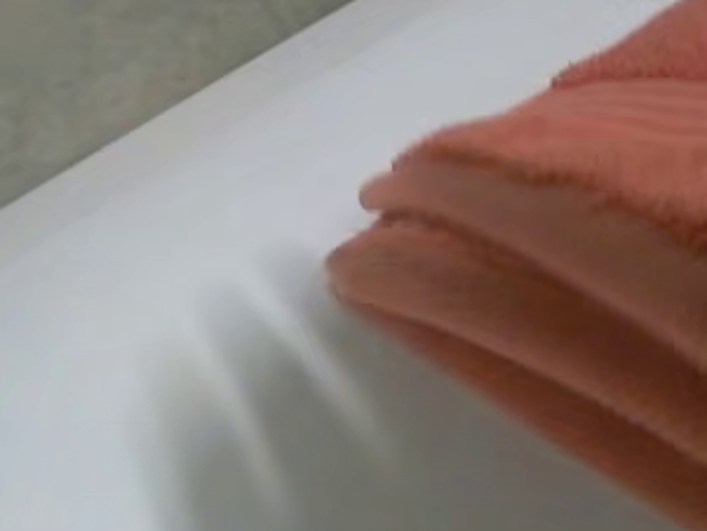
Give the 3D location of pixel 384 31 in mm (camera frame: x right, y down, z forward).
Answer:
(18, -136, 525)

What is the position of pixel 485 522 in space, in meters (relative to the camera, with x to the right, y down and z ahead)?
(0.024, 0.047, 0.172)

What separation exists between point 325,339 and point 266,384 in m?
0.019

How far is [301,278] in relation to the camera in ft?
0.933

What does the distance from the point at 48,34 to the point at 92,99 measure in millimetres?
51

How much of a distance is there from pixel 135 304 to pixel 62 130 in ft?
1.056

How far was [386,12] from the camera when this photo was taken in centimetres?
57.0

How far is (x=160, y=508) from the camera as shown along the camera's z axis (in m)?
0.219

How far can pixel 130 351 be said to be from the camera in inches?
11.80

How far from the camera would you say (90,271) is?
0.392 metres

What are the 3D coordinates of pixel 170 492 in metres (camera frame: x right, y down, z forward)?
(-0.043, 0.053, 0.222)

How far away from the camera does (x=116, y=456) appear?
0.248 meters

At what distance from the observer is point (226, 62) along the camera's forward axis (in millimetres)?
639

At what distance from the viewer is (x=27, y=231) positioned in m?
0.517

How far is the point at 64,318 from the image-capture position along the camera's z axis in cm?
35.6
